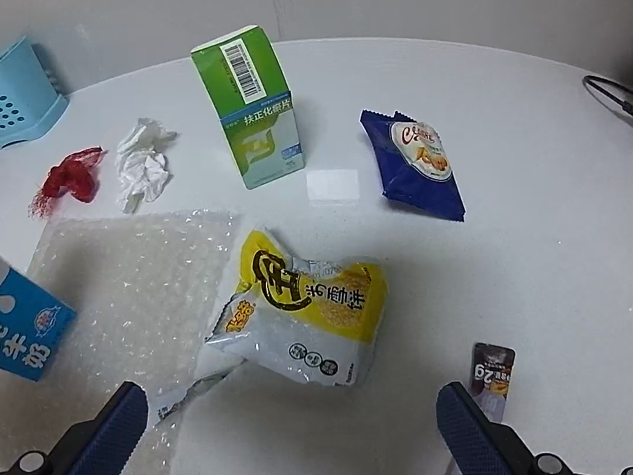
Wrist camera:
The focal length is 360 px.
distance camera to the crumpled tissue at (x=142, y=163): 27 centimetres
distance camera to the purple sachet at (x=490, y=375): 18 centimetres
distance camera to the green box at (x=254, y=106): 20 centimetres
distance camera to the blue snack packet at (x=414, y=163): 21 centimetres
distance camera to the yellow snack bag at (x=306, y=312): 21 centimetres
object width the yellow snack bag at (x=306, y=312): 7 centimetres
